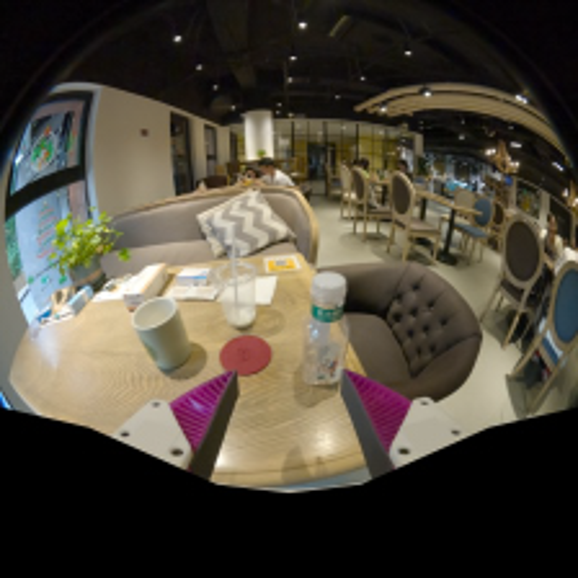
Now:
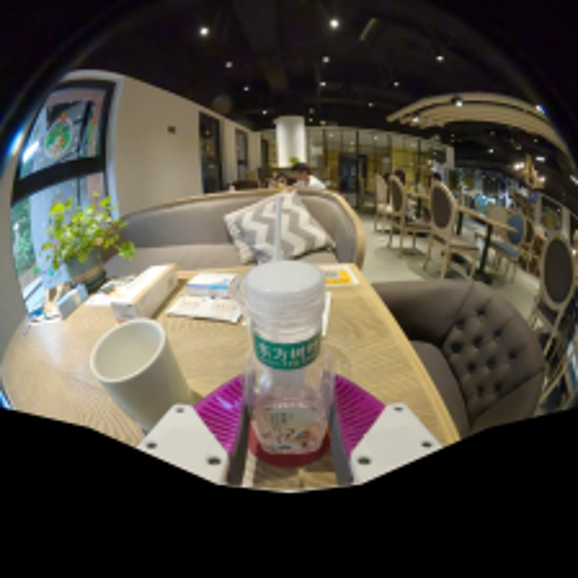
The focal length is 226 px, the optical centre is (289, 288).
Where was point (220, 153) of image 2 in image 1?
[190, 150]
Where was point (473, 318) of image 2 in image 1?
[409, 292]
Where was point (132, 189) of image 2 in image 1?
[111, 194]
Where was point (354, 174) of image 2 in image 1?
[323, 162]
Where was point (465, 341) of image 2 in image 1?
[404, 312]
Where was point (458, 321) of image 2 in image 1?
[396, 295]
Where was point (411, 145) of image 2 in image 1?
[379, 133]
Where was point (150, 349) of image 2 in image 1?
[167, 313]
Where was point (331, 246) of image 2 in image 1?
[292, 237]
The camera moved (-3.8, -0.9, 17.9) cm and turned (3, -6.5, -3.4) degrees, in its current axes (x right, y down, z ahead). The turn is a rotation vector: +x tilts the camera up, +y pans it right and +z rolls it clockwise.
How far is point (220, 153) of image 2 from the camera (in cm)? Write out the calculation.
In image 1: (190, 150)
Lens distortion: too large to triangulate
Depth by eye ~ 378.8 cm
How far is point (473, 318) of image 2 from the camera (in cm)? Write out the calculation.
In image 1: (409, 292)
Lens distortion: too large to triangulate
Depth by eye ~ 48.7 cm
